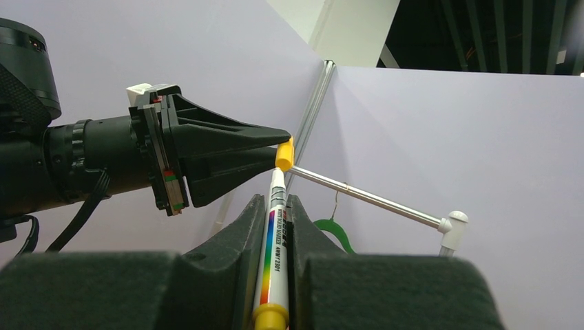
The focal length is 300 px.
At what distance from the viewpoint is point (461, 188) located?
0.68m

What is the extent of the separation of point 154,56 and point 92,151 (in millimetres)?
476

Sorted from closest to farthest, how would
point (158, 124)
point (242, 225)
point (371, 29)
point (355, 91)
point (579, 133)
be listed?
point (242, 225) → point (158, 124) → point (579, 133) → point (355, 91) → point (371, 29)

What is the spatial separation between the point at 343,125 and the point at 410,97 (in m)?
0.20

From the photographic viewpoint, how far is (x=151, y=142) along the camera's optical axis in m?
0.18

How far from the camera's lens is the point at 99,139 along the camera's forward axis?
196mm

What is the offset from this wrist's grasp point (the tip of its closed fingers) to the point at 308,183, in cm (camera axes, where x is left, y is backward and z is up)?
(-6.4, -75.9, -4.4)

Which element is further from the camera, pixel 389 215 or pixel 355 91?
pixel 355 91

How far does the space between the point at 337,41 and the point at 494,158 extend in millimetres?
951

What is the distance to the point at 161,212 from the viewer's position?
0.69 m

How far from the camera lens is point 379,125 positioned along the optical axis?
83.8 cm

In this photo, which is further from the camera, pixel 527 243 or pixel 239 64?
pixel 239 64

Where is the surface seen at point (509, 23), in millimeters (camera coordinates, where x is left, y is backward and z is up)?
(-1516, -2014, 964)

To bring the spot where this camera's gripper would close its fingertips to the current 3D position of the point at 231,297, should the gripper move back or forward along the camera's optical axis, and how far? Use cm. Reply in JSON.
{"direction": "back", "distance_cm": 8.9}

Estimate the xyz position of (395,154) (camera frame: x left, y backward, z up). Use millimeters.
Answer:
(-284, -790, 23)

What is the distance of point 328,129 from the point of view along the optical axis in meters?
0.94

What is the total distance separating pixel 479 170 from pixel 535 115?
158 millimetres

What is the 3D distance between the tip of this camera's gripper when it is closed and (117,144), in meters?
0.12

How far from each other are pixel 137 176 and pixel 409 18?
2.66 m

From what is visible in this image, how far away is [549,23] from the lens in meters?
1.91

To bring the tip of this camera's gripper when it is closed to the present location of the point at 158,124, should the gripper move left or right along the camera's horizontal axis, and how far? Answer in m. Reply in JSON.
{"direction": "left", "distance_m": 0.074}

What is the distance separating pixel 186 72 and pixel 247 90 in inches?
6.90

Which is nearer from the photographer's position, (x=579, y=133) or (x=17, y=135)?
(x=17, y=135)

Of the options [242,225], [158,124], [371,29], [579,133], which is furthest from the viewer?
[371,29]

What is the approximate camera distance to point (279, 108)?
878mm

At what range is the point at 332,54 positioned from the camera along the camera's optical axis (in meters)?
1.38

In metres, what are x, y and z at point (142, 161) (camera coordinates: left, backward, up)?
(0.099, -0.201, 0.001)
